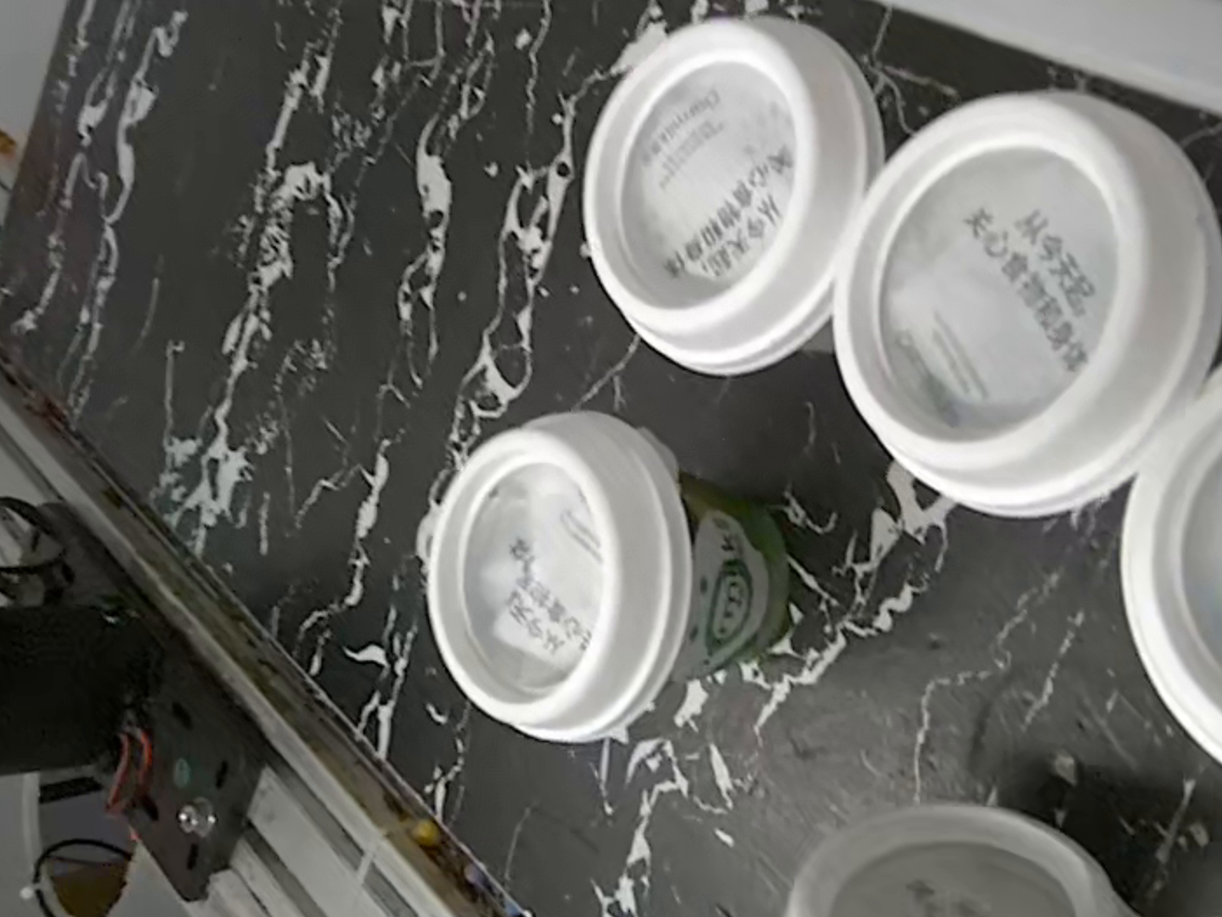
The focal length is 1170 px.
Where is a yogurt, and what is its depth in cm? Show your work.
Location: (603, 579)
Edge pixels: (522, 427), (662, 685)
Apparent size = sqrt((662 - 522)^2 + (685 - 427)^2) = 294 px
Real size: about 6.5 cm
Distance from the camera = focal length * real size / apparent size = 1170 * 6.5 / 294 = 25.9 cm
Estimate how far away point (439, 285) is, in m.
0.420
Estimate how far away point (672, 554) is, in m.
0.262
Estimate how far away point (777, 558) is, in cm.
31.9
